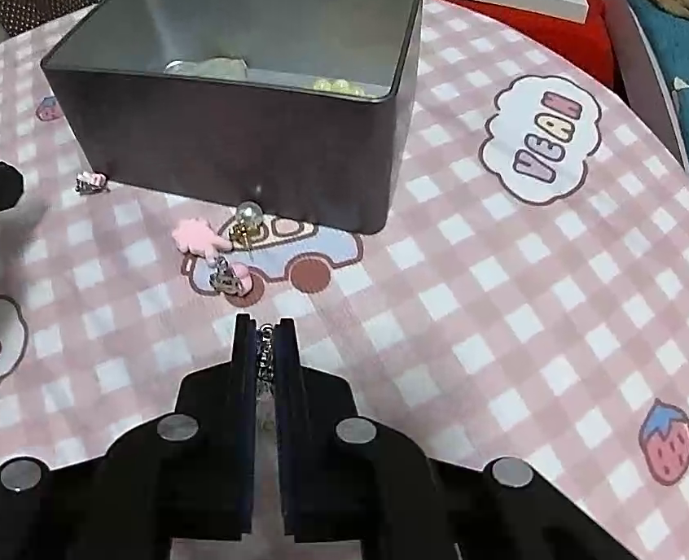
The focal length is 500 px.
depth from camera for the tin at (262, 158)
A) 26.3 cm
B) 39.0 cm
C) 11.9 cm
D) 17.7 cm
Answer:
D)
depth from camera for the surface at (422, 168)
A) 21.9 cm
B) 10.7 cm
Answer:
A)
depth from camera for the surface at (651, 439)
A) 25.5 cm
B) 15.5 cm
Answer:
B)
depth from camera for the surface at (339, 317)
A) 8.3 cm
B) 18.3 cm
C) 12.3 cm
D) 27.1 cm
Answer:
B)
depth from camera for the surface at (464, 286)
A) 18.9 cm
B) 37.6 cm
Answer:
A)
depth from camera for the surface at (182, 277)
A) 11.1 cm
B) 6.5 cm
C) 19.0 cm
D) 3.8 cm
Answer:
C)
